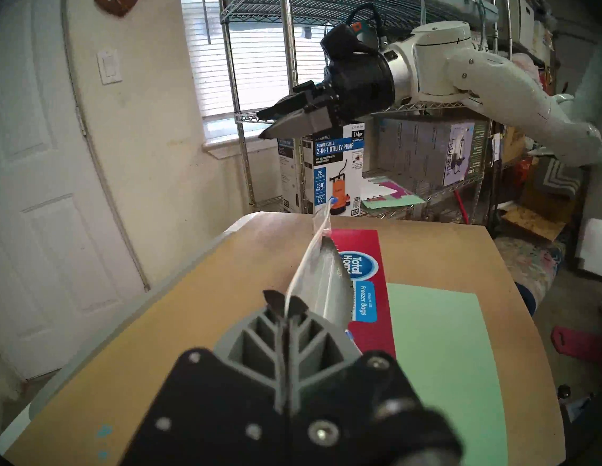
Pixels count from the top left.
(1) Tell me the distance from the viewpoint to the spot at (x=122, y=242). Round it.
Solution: I'd say 97 centimeters.
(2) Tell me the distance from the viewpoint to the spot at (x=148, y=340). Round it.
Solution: I'd say 26 centimeters.
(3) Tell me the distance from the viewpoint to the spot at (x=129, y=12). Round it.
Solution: I'd say 67 centimeters.
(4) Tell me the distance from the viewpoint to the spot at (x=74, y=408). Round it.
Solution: I'd say 18 centimeters.
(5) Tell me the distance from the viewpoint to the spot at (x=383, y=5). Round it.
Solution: I'd say 78 centimeters.
